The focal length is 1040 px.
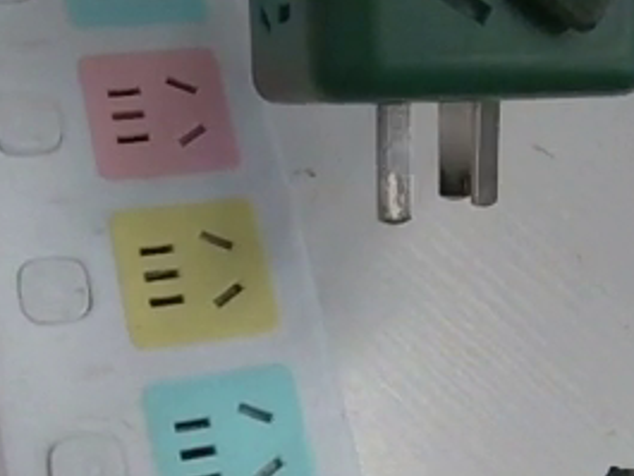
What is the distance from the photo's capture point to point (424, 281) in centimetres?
29.1

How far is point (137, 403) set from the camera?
0.22m

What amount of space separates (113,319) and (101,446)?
2.9cm

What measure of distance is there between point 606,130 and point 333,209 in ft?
0.32

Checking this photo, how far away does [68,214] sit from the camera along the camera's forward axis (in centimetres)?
23.4

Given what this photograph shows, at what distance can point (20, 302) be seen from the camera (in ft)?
0.73

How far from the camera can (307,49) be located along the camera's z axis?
0.16 m

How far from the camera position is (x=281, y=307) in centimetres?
23.5

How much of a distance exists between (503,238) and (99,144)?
0.12 meters

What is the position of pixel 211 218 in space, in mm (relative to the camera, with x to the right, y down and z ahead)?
(-24, -4, 242)

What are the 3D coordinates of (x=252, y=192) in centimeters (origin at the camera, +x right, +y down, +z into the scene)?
(-1.5, -1.0, 24.7)

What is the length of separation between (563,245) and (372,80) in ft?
0.55

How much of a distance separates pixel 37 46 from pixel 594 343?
0.554ft

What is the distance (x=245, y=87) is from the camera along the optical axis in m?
0.26

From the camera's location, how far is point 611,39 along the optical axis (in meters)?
0.16

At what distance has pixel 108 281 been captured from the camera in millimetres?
229

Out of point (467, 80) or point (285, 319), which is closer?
point (467, 80)

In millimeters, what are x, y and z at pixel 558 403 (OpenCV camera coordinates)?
(66, 45, 283)
